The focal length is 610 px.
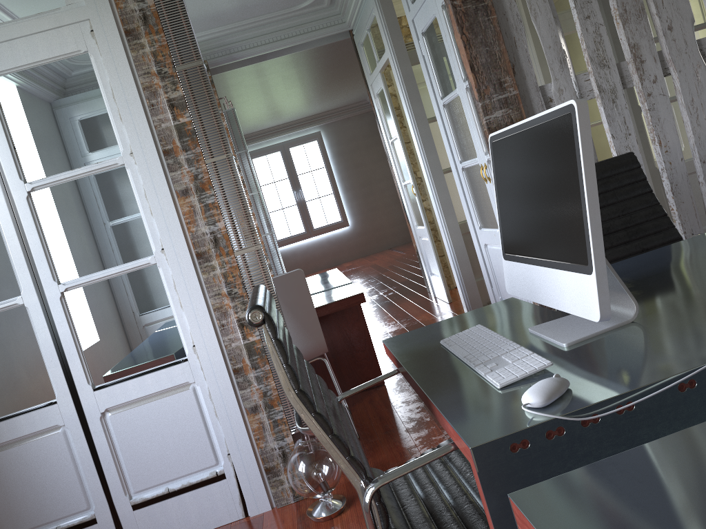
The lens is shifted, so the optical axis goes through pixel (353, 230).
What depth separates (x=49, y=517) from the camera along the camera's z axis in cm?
252

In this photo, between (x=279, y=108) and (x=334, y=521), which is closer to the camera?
(x=334, y=521)

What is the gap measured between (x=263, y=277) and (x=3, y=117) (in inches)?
48.7

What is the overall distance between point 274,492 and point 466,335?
147cm

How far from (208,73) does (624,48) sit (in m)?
3.88

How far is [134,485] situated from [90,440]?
26cm

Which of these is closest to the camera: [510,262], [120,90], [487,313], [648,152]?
[510,262]

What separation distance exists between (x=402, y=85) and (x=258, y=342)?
2.90 m

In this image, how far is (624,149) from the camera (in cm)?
269

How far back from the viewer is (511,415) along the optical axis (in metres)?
1.03

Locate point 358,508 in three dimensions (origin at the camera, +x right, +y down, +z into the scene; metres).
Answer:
(0.02, 1.09, 2.39)

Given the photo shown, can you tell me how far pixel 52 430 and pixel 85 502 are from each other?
13.0 inches

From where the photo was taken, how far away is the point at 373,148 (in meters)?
12.4

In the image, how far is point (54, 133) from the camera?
250cm

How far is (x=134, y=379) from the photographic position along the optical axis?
2.54 metres

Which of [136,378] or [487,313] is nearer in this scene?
[487,313]

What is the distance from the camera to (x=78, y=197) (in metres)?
2.52

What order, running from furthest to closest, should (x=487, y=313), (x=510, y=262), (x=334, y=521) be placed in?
1. (x=334, y=521)
2. (x=487, y=313)
3. (x=510, y=262)

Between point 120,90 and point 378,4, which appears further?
point 378,4

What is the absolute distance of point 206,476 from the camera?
8.46ft

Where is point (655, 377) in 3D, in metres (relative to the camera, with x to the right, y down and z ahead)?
(0.50, 0.24, 1.00)

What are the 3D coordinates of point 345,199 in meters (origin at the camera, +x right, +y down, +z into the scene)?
(-0.15, -0.63, 12.34)

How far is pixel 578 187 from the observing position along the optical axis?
1.15 m
